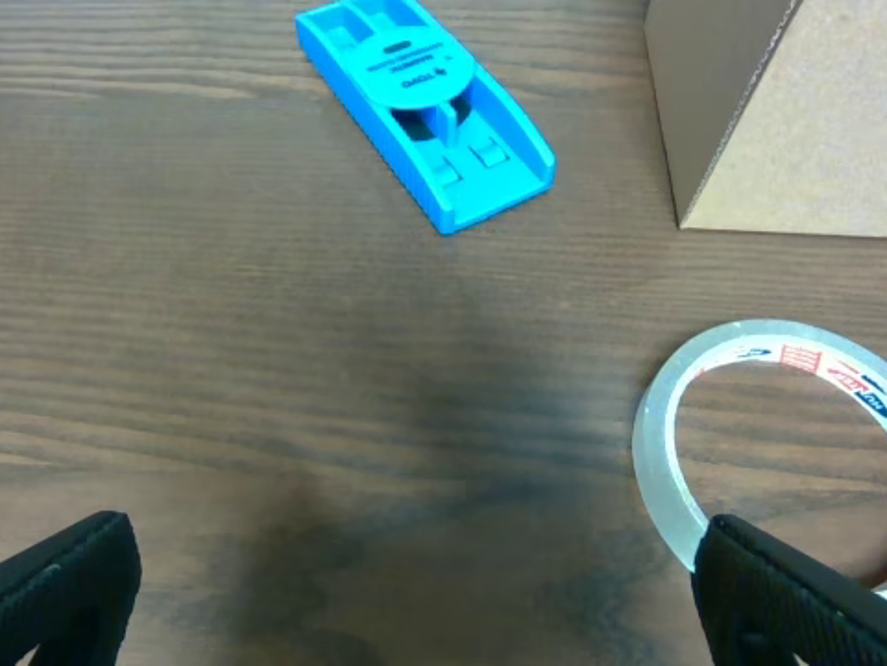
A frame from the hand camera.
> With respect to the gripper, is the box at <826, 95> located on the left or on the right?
Confirmed: right.
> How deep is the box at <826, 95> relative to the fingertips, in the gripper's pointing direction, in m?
About 0.12 m.
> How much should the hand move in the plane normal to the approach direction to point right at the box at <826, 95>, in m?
Go 0.12 m right and 0.06 m up.
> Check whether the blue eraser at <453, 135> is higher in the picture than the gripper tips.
Yes.
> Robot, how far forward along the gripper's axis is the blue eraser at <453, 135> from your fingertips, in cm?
18 cm forward.
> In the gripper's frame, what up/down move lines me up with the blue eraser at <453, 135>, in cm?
Move the gripper 4 cm up.
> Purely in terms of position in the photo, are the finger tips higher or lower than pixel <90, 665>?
In the photo, the finger tips appear higher than pixel <90, 665>.
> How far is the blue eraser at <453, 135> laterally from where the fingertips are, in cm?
Something like 2 cm right.
